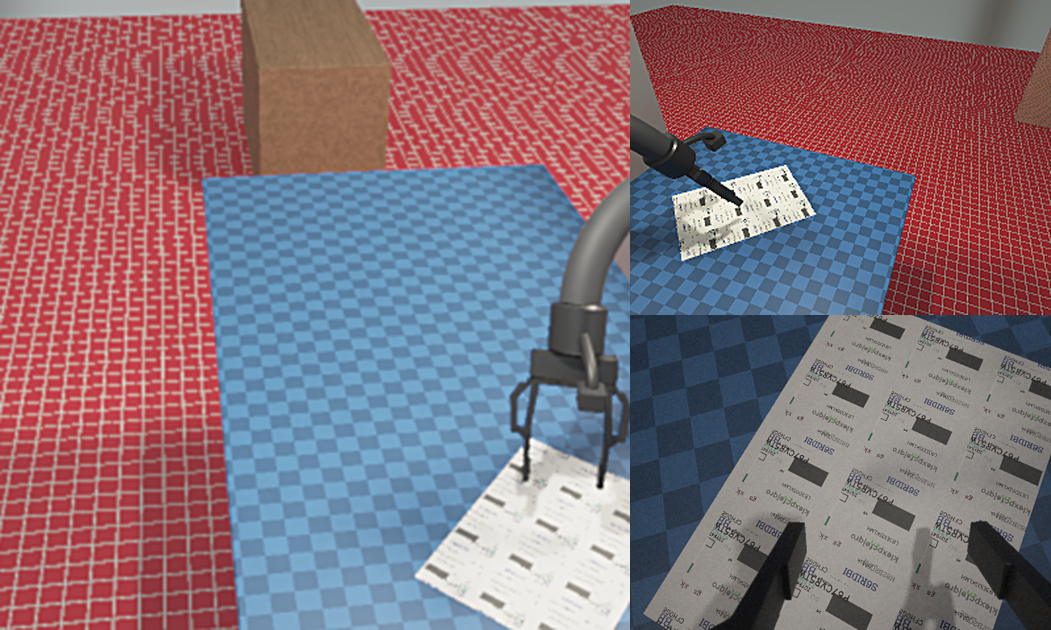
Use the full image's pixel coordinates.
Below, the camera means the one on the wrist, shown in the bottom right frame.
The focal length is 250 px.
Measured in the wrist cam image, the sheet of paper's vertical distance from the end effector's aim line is 3 mm up.
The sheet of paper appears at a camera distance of 183 mm.
